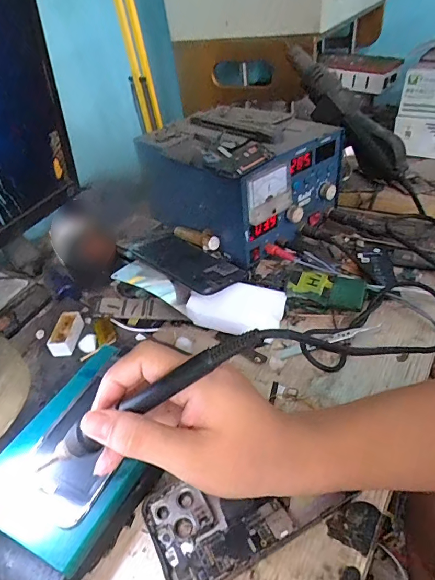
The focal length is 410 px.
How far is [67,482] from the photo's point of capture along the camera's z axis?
0.295 meters

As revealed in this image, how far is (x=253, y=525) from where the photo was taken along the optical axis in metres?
0.288

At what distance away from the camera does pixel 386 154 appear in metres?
0.713

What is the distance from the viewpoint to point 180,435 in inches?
9.28

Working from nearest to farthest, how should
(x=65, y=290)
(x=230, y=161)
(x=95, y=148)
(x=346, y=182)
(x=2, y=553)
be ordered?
(x=2, y=553)
(x=230, y=161)
(x=65, y=290)
(x=346, y=182)
(x=95, y=148)

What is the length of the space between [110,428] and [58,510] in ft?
0.315

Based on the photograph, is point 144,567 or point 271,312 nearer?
point 144,567

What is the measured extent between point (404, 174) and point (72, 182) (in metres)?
0.532

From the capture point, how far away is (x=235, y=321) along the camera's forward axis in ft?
1.380

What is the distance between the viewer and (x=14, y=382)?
0.229 m

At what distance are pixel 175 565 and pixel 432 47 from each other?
83.4 centimetres

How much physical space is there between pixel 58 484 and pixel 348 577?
0.209 meters

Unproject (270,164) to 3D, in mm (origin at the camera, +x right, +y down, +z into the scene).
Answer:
(59, -140, 450)

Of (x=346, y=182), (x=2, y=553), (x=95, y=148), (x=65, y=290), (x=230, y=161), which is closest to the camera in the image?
(x=2, y=553)

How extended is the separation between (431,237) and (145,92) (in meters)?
0.503

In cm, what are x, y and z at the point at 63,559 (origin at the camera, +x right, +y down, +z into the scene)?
(-9.8, 17.2, 25.8)

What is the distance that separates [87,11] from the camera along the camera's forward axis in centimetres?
67.8

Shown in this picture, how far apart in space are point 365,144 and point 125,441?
635mm

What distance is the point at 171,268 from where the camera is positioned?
1.569ft

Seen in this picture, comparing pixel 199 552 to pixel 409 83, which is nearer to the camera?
pixel 199 552

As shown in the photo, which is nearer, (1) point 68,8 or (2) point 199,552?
(2) point 199,552

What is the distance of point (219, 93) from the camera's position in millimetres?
764

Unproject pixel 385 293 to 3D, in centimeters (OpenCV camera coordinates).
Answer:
(18.2, 0.4, 44.0)
